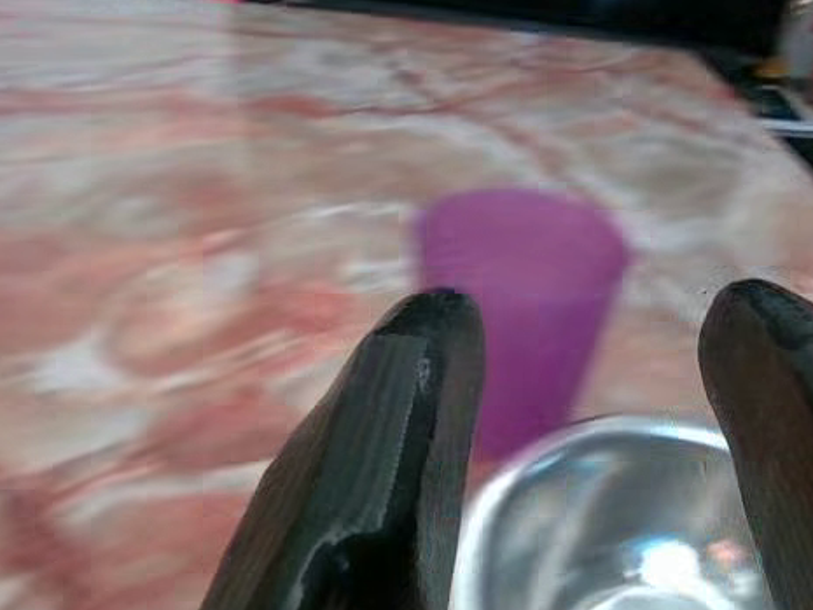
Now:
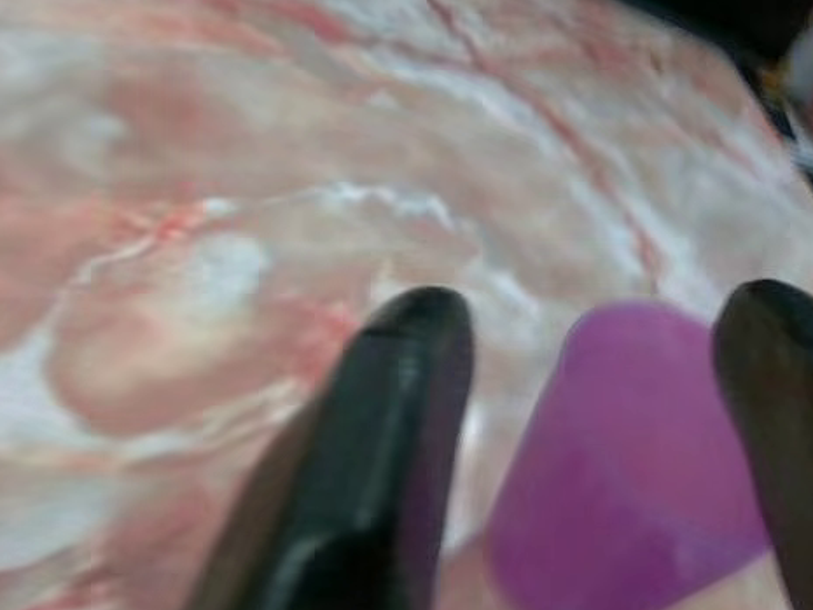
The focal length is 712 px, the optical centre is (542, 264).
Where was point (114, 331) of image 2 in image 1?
[147, 320]
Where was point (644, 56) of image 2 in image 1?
[601, 72]
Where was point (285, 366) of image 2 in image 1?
[275, 323]
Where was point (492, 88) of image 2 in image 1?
[452, 121]
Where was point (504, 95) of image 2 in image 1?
[464, 124]
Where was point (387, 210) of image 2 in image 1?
[357, 217]
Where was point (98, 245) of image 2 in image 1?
[133, 273]
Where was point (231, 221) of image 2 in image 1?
[231, 244]
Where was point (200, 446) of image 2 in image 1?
[211, 376]
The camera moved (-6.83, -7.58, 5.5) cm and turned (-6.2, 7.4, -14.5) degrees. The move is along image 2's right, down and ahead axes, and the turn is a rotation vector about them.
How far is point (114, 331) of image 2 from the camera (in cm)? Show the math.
In image 1: (147, 320)
Lens distortion: small
Corrected for the turn = (147, 320) rotated by (6.2, -7.4, 14.5) degrees = (23, 123)
Disparity in y = 123 - 331 = -208 px
Pixels from centre = 123 - 264 = -141 px
Depth = (focal length * move down - pixels from centre * move ahead) / disparity = (712 * (-7.58) - (-141) * 5.5) / (-208) = (-5396.96 - (-775.5)) / (-208) = -4621.46 / (-208) = 22.2 cm
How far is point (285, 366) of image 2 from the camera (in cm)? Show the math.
In image 1: (275, 323)
Lens distortion: small
Corrected for the turn = (275, 323) rotated by (6.2, -7.4, 14.5) degrees = (167, 163)
Disparity in y = 163 - 366 = -203 px
Pixels from centre = 163 - 264 = -101 px
Depth = (focal length * move down - pixels from centre * move ahead) / disparity = (712 * (-7.58) - (-101) * 5.5) / (-203) = (-5396.96 - (-555.5)) / (-203) = -4841.46 / (-203) = 23.8 cm
